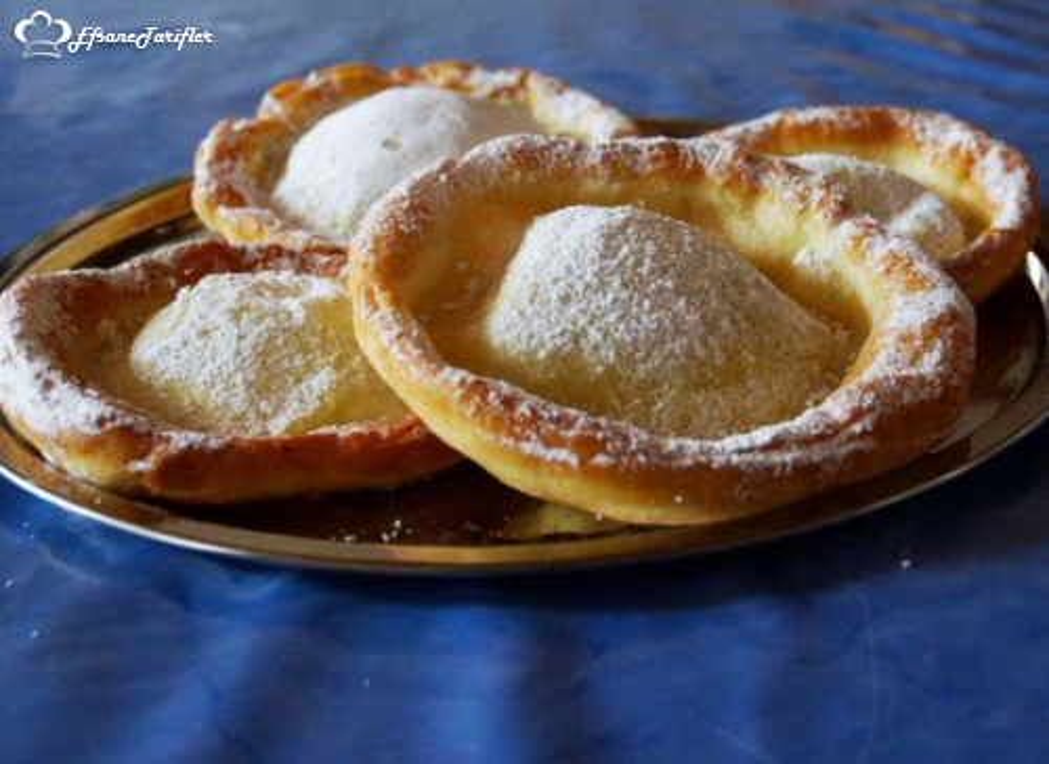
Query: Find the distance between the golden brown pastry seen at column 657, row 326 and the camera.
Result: 0.377 m
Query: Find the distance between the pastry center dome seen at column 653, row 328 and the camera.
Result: 0.377 m
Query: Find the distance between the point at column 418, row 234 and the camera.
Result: 0.394 m
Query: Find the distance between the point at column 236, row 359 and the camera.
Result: 0.390 m
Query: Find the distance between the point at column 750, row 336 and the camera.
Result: 0.382 m
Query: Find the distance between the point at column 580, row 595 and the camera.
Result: 0.354 m
